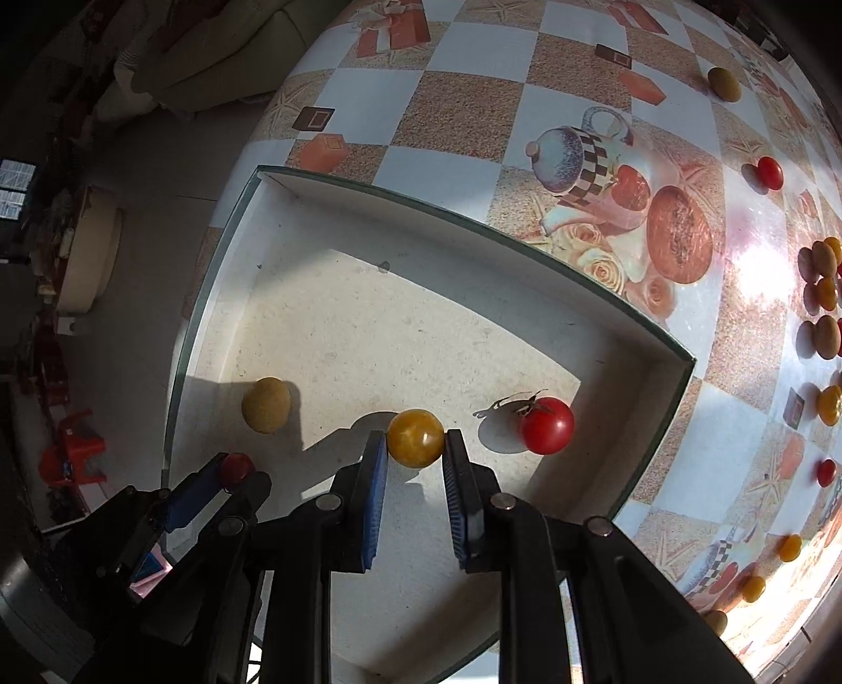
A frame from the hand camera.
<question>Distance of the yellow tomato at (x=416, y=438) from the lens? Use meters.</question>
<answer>0.112</answer>
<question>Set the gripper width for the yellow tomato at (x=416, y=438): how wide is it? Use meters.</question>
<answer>0.021</answer>
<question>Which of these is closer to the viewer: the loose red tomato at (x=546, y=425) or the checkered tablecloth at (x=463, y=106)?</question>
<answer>loose red tomato</answer>
